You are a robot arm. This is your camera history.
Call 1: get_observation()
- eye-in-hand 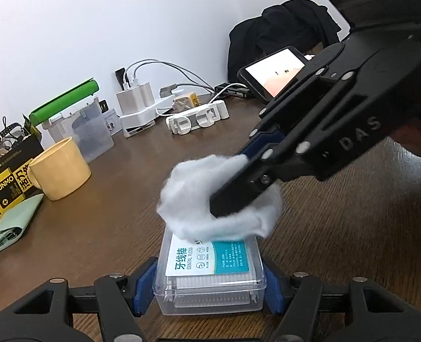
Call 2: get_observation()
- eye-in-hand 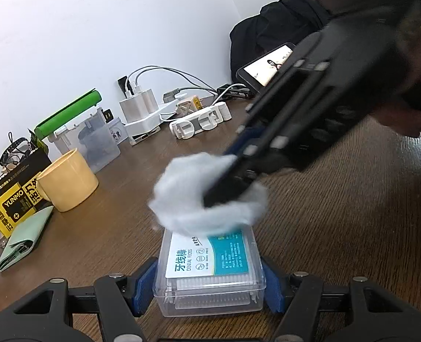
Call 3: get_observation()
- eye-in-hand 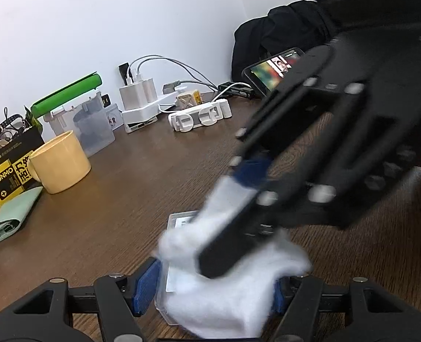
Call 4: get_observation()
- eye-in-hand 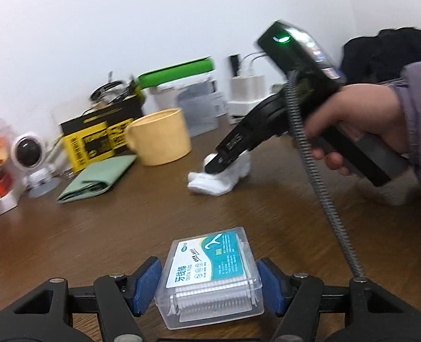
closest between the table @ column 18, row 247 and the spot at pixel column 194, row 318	spot at pixel column 194, row 318
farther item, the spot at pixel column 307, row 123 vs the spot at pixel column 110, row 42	spot at pixel column 110, row 42
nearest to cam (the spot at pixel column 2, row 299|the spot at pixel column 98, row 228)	spot at pixel column 2, row 299
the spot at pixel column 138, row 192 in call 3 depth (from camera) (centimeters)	32.6
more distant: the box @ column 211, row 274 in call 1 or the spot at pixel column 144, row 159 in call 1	spot at pixel column 144, row 159 in call 1
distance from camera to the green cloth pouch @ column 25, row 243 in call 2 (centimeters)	35.8
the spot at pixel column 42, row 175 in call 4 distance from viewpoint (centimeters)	50.8
